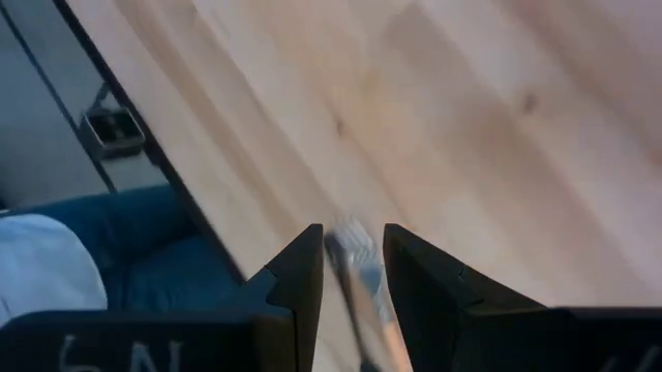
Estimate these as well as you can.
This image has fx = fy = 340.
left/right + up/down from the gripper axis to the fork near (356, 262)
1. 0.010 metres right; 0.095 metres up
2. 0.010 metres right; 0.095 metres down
2
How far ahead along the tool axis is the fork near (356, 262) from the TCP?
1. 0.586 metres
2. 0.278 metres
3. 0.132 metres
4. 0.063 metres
3
